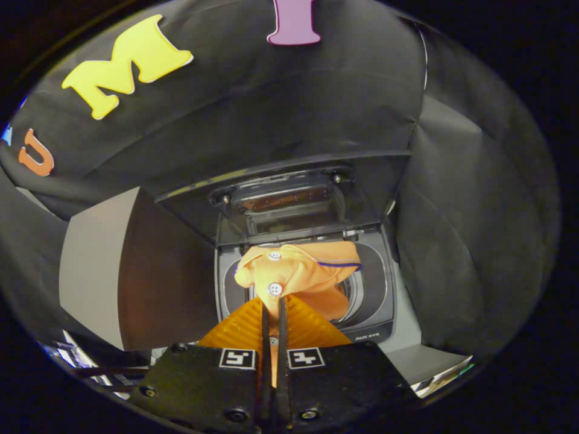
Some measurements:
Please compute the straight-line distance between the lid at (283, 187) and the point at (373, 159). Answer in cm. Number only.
8
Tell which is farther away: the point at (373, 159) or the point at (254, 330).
point at (373, 159)
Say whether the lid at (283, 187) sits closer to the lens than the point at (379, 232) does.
Yes
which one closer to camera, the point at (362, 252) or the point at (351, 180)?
point at (351, 180)
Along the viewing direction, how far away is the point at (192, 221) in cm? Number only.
18
